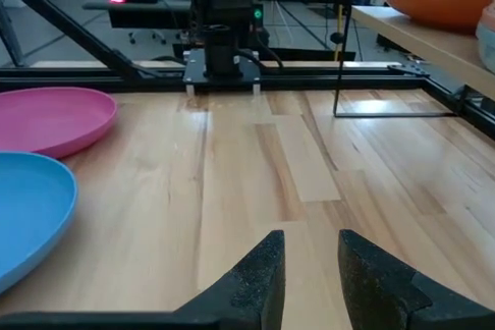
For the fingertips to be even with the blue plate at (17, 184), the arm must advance eighteen centimetres.
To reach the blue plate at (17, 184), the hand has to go left.
